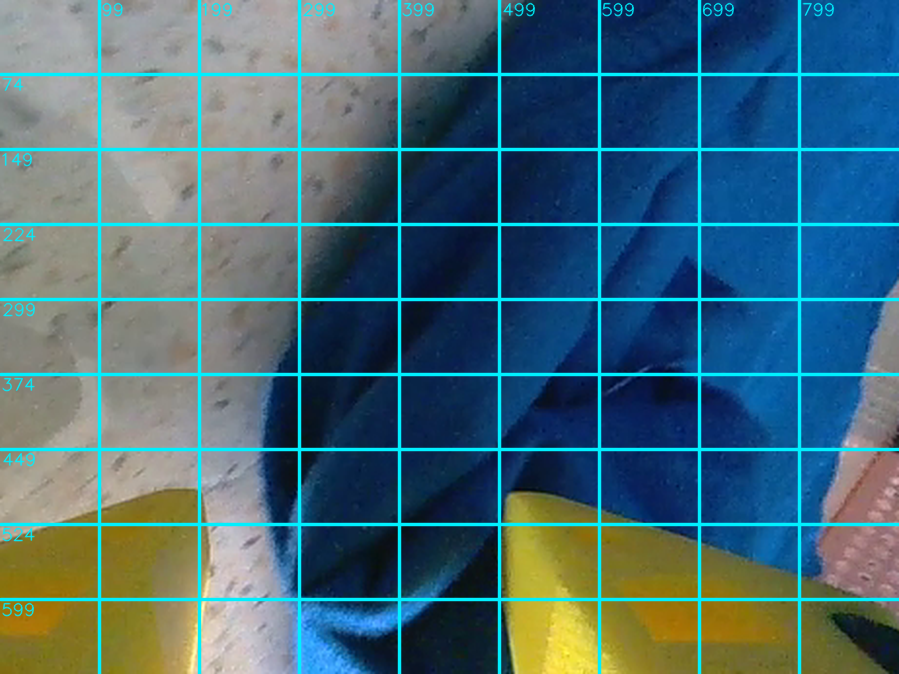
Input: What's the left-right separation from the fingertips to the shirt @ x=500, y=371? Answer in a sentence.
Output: The horizontal offset in the image from the tool tip to the shirt @ x=500, y=371 is 0.021m to the right.
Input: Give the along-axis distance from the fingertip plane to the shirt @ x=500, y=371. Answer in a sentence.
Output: Projected onto the approach axis, the distance from the fingertips to the shirt @ x=500, y=371 comes to 0.023m.
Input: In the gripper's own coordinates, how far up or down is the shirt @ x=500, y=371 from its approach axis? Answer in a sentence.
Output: In the end effector frame, the vertical misalignment between the approach axis and the shirt @ x=500, y=371 is 0.008m up.
